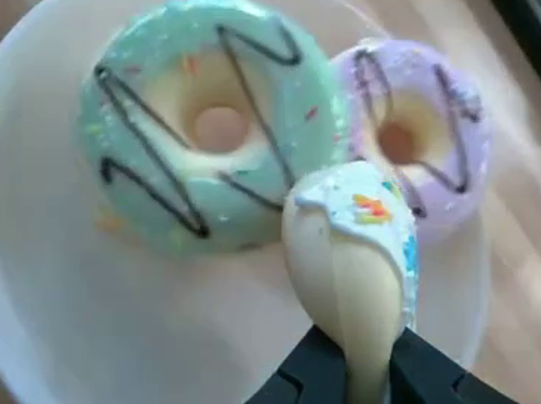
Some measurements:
If this photo were rotated 90 degrees counterclockwise, would the pink-frosted donut @ (418, 129) end up nearer the bottom or top?
Top.
Considering only the pink-frosted donut @ (418, 129) and the white-frosted donut @ (349, 255), is the pink-frosted donut @ (418, 129) in the foreground or the background?
The background.
After a quarter turn to the left, which edge would the pink-frosted donut @ (418, 129) be closer to, the bottom or top?
Top.
Facing the camera, which way do I nudge the white-frosted donut @ (349, 255) so it gets nearer the green-frosted donut @ (203, 129), my right or left?
Right.
Which is nearer the right edge of the frame, the white-frosted donut @ (349, 255) or the green-frosted donut @ (203, 129)?
The white-frosted donut.
